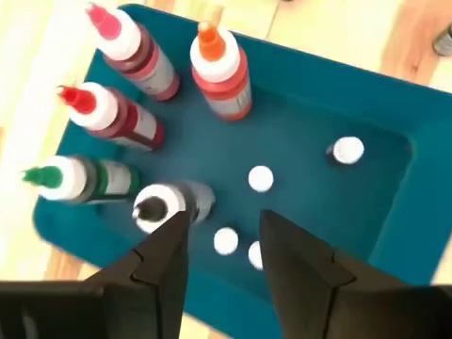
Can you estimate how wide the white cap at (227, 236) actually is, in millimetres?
17 mm.

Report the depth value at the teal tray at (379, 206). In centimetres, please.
24 cm.

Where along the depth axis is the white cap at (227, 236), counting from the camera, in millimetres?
221 mm.

